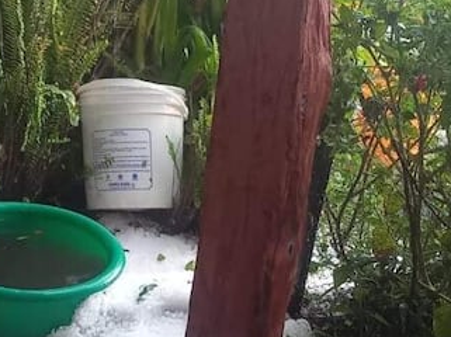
Question: Camera distance of the green plastic basin?
Answer: 3.34 metres

Question: Camera distance of the white plastic bucket at <132, 143>?
Answer: 3.91 metres

Question: Give the depth of point <120, 49> relative to the camera.
Answer: 4.06 metres

Question: Depth to the bucket lid at <134, 91>, please.
Answer: 3.85 metres

Question: If I drew a straight line from the green basin rim at <9, 215> to point <120, 49>, how long would it be?
Answer: 0.69 metres

Question: How far is the green basin rim from where the picture was taken?
Answer: 3.67 metres

